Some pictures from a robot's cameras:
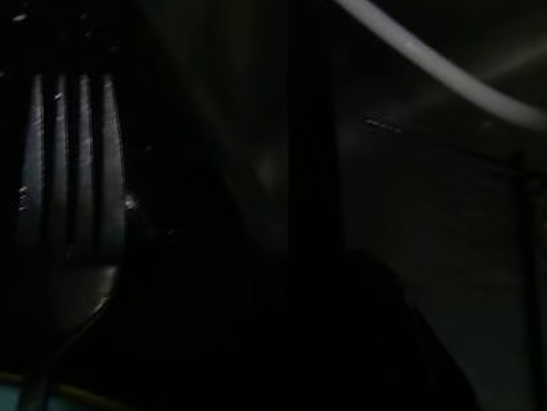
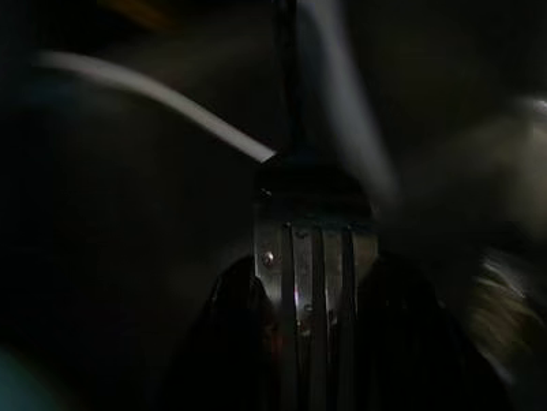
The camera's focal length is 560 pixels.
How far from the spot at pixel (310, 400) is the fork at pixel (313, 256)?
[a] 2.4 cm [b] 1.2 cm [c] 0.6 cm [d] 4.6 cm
[a] 2.4 cm

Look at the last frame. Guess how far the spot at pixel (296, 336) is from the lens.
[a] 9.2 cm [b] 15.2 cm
[a] 9.2 cm

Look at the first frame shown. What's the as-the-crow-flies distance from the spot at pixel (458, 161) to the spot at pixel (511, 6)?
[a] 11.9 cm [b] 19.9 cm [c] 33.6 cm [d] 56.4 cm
[a] 11.9 cm

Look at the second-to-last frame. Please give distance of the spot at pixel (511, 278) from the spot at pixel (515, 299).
1.6 cm

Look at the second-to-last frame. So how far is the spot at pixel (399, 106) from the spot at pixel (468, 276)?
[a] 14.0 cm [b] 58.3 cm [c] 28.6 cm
[a] 14.0 cm

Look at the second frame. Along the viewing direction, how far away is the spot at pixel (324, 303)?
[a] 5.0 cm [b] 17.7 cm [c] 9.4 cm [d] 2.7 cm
[c] 9.4 cm

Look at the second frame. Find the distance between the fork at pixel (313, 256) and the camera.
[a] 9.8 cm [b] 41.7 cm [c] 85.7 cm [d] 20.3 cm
[a] 9.8 cm

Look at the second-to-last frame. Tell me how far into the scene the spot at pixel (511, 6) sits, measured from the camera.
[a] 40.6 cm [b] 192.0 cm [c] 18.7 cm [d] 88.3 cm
[a] 40.6 cm

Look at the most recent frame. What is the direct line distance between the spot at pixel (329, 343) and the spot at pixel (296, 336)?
0.5 cm

